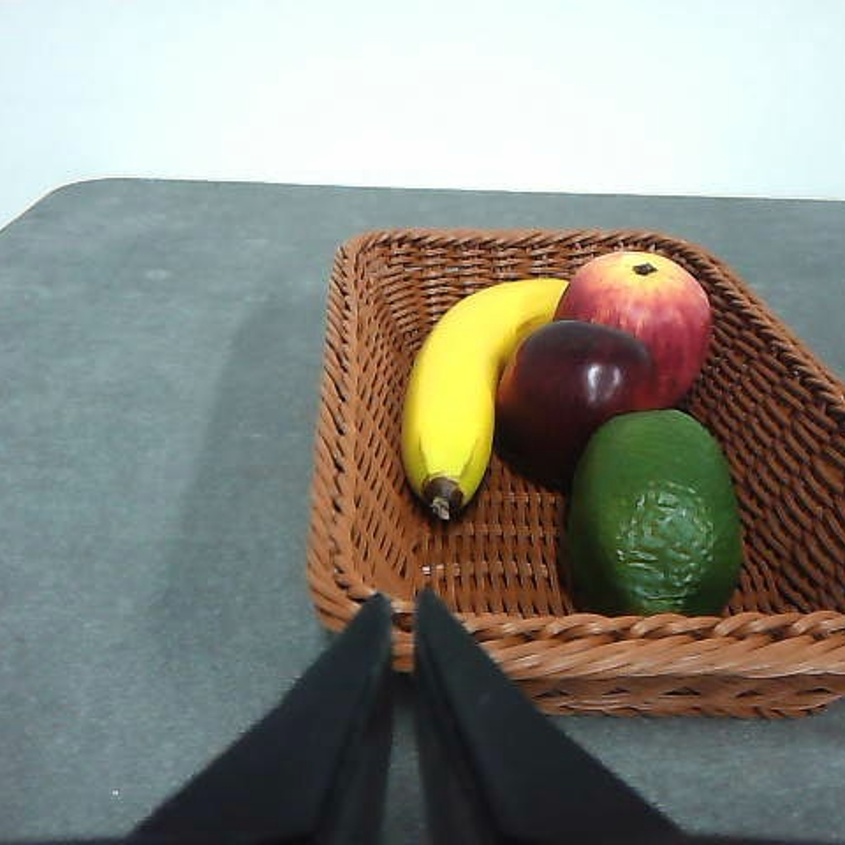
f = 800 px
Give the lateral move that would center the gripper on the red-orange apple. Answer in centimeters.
right: 10.0 cm

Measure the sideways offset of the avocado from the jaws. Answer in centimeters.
right: 7.5 cm

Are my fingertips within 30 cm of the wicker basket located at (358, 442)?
yes

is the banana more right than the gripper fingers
yes

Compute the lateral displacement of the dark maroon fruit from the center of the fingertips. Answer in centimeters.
right: 6.3 cm

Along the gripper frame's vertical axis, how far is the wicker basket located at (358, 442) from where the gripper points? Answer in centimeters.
down: 3.0 cm

